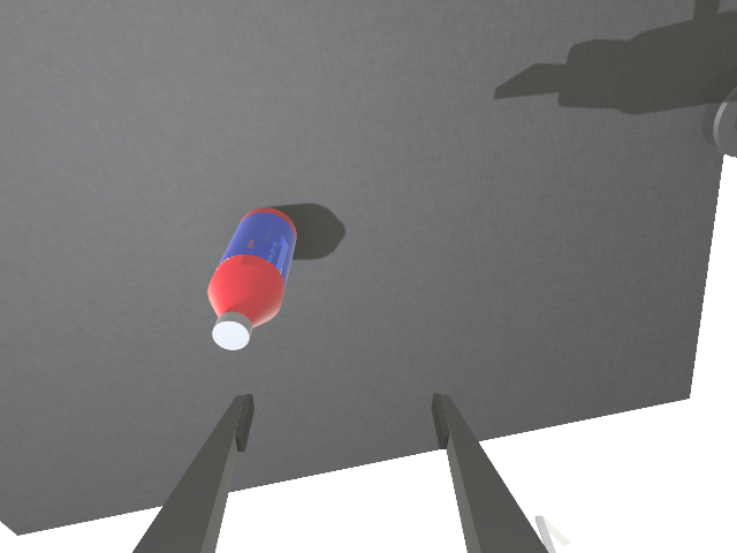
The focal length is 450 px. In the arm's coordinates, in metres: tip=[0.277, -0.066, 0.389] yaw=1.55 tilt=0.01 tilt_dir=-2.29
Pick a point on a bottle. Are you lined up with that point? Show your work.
Bottle: pixel (251, 275)
Spot straight below the gripper: (348, 135)
Error right in the image: about -0.084 m
Error up in the image: about -0.091 m
Image right, in the arm's axes = (cos(yaw), sin(yaw)) = (cos(1.55), sin(1.55)) = (0.021, 1.000)
Image up, in the arm's axes = (-sin(yaw), cos(yaw)) = (-1.000, 0.021)
Move = error right * image right + error up * image up = -0.084 * (0.021, 1.000) + (-0.091) * (-1.000, 0.021) = (0.089, -0.086) m
New position = tip + move = (0.277, -0.066) + (0.089, -0.086) = (0.366, -0.152) m
Length of the move = sqrt(0.089^2 + (-0.086)^2) = 0.124 m
Lined up (within 0.02 m)? 0.124 >= 0.02, so no
